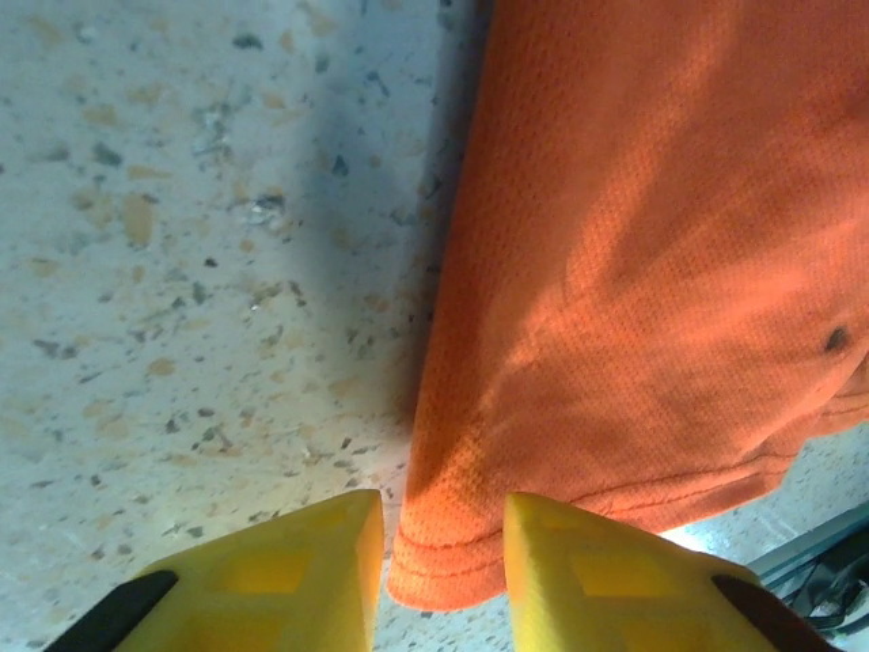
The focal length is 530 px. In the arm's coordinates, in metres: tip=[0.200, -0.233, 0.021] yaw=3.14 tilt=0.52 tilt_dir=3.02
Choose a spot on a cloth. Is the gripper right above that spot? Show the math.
Cloth: at (649, 332)
Where the gripper would land: (430, 502)
Offset right in the image ~ 0.050 m
Offset up in the image ~ 0.022 m
Image right, in the arm's axes = (cos(yaw), sin(yaw)) = (cos(3.14), sin(3.14)) = (-1.000, 0.002)
Image up, in the arm's axes = (-sin(yaw), cos(yaw)) = (-0.002, -1.000)
Move = offset right * image right + offset up * image up = 0.050 * (-1.000, 0.002) + 0.022 * (-0.002, -1.000) = (-0.050, -0.022) m
Target = tip + move = (0.200, -0.233) + (-0.050, -0.022) = (0.150, -0.255) m
Distance to move = sqrt((-0.050)**2 + (-0.022)**2) = 0.055 m
Lined up (within 0.02 m)? 0.055 >= 0.02, so no
